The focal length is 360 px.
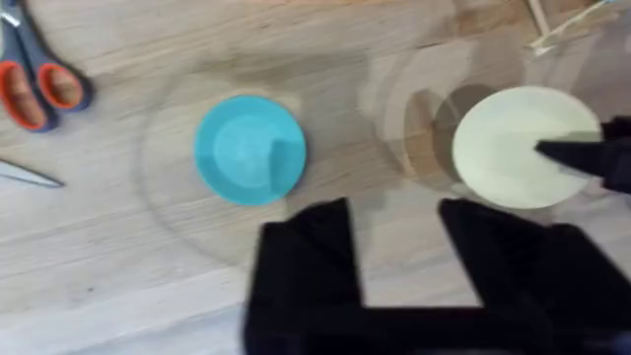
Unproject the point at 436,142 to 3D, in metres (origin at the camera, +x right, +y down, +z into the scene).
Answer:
(0.139, -0.044, 0.404)

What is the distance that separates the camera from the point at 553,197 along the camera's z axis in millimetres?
323

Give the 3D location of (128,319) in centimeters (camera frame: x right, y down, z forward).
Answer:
(-20.6, 15.4, 40.2)

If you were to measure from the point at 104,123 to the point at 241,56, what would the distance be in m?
0.153

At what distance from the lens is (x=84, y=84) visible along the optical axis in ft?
1.131

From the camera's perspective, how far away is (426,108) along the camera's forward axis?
0.396 metres

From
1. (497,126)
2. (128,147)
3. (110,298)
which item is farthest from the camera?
(110,298)

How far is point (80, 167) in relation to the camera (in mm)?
366

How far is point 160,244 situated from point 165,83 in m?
0.170

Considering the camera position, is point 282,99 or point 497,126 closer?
point 497,126

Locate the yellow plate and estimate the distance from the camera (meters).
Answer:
(518,146), 0.326 meters

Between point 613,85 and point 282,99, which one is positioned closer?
point 282,99

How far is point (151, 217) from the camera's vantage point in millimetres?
384

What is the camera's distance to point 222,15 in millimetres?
355

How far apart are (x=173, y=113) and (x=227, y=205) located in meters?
0.110

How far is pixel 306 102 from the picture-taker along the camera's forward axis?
0.380m

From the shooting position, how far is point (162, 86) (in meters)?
0.361

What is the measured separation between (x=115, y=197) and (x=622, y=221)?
0.600 meters

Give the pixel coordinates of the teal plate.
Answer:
(249, 149)
